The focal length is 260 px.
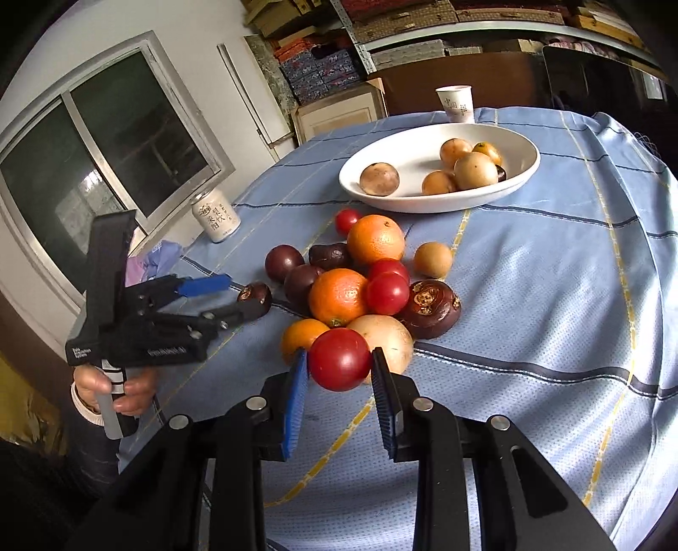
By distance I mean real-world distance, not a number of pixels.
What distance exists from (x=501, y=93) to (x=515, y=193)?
1119mm

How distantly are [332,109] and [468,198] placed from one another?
146.3 centimetres

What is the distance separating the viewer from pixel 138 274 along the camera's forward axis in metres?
0.750

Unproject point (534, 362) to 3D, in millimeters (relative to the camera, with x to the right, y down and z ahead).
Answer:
(115, 44, 119)

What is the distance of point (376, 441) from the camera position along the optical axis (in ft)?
0.424

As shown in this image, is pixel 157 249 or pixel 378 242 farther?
pixel 157 249

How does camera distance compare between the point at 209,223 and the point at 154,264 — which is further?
the point at 154,264

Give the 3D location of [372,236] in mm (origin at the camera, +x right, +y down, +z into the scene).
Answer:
(24, -40, 197)

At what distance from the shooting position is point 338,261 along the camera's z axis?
22.0 centimetres

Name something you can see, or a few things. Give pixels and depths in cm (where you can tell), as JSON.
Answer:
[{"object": "paper cup", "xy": [454, 104], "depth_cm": 37.2}, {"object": "red tomato", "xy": [340, 359], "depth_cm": 11.2}, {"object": "white oval plate", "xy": [521, 170]}]

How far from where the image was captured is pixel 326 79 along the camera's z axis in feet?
4.105

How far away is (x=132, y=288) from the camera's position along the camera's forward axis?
202 millimetres

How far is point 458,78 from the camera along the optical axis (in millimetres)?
845

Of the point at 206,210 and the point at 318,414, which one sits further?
the point at 206,210

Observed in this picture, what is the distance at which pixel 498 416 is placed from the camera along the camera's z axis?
0.211ft

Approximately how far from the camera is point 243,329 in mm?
242

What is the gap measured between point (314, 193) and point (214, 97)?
53.72 inches

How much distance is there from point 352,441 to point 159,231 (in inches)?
54.88
